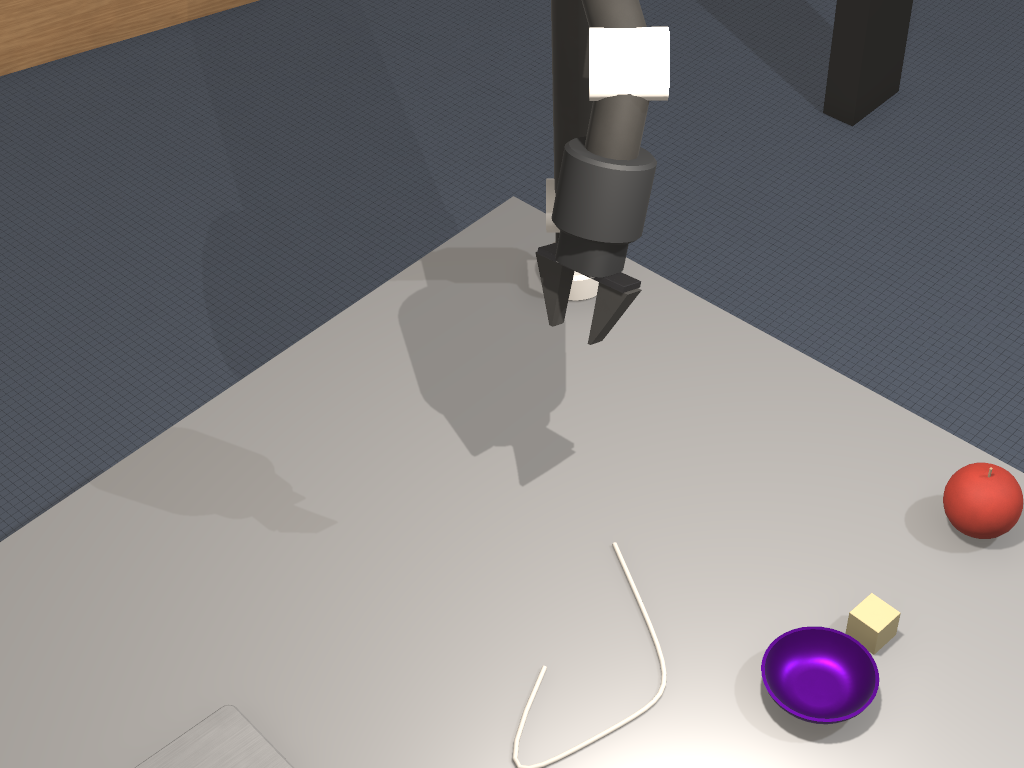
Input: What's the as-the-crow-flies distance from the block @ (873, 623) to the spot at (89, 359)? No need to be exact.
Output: 1.7 m.
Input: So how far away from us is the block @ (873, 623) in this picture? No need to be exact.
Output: 1.4 m.
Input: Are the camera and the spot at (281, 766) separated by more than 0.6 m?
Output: Yes.
